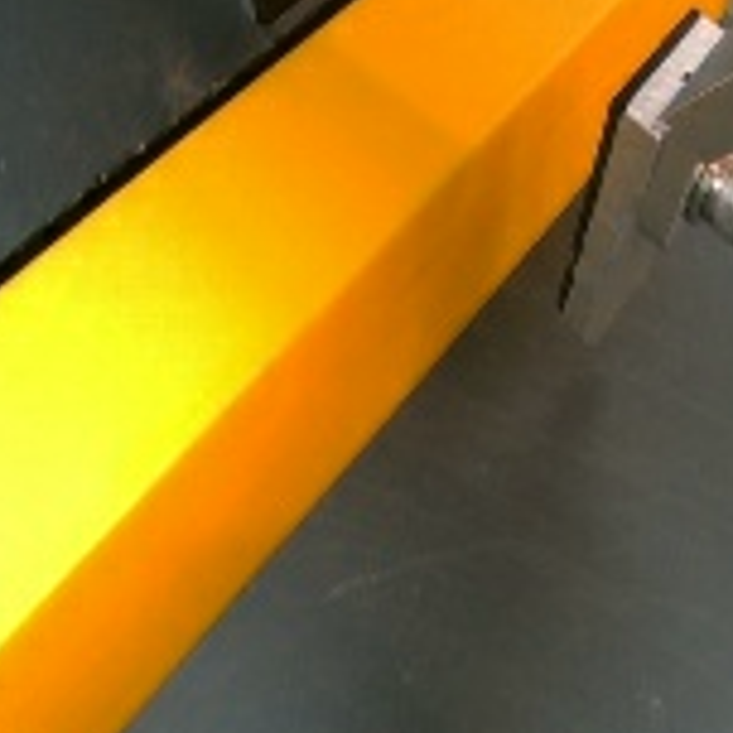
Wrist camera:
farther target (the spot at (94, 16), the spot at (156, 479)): the spot at (94, 16)
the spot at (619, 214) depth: 11.4 centimetres
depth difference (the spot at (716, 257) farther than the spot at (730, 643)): 3.5 centimetres
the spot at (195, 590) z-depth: 11.7 centimetres
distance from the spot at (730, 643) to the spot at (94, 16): 15.1 centimetres
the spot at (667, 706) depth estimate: 11.8 centimetres
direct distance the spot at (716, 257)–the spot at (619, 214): 5.6 centimetres
